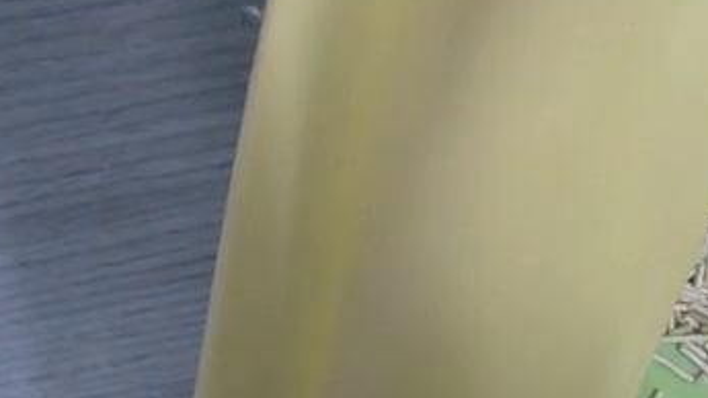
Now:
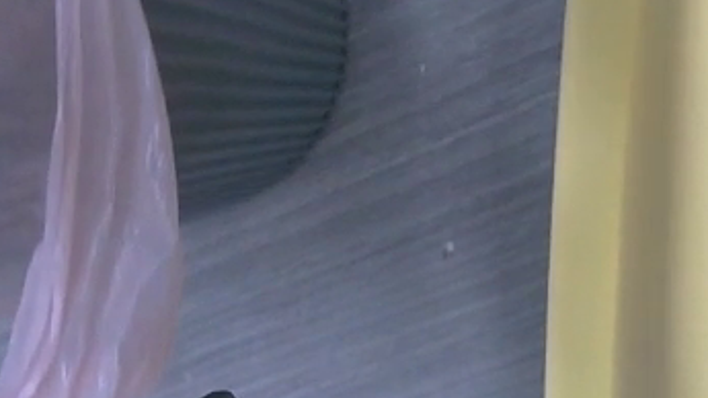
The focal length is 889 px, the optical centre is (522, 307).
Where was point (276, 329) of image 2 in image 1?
out of view
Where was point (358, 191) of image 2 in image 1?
out of view
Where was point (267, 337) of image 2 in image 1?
out of view
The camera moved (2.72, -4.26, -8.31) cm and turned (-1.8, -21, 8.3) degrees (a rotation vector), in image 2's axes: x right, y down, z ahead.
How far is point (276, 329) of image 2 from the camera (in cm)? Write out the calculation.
In image 1: out of view, so can't triangulate
Estimated depth: about 27.2 cm
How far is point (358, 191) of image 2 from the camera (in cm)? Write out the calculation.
In image 1: out of view, so can't triangulate
Estimated depth: about 25.8 cm
